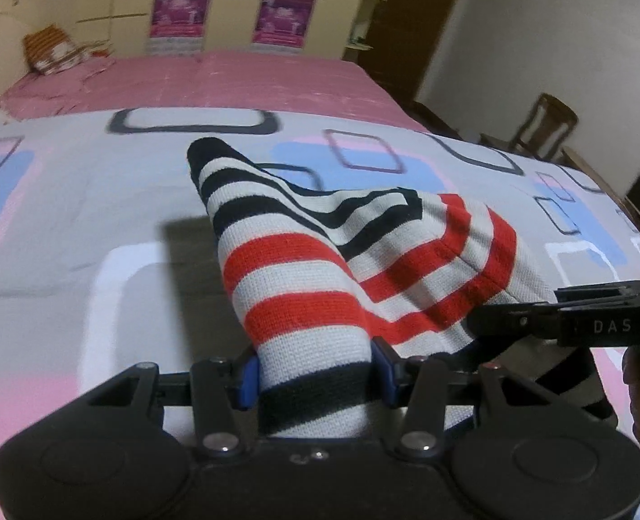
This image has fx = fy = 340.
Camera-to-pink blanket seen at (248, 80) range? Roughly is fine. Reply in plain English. It's about 129 cm away.
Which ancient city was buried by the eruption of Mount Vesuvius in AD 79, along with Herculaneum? Pompeii was buried by that eruption.
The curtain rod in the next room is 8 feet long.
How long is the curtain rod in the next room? 8 feet
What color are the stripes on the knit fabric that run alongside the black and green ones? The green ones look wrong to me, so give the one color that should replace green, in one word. Red
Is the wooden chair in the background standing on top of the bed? No, it isn't.
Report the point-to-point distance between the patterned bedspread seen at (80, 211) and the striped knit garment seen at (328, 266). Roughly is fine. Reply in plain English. It comes to 27 cm.
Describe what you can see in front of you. A knit fabric with white, black and red stripes is lying on a pale surface printed with rounded rectangles, close to black gripper parts. Behind it are a pink-covered bed with a cushion, purple posters on the wall and a wooden chair to the right.
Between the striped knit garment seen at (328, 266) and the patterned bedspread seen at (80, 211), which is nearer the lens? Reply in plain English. I'd say the striped knit garment.
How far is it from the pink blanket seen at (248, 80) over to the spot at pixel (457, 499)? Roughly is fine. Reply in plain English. Estimated: 153 cm.
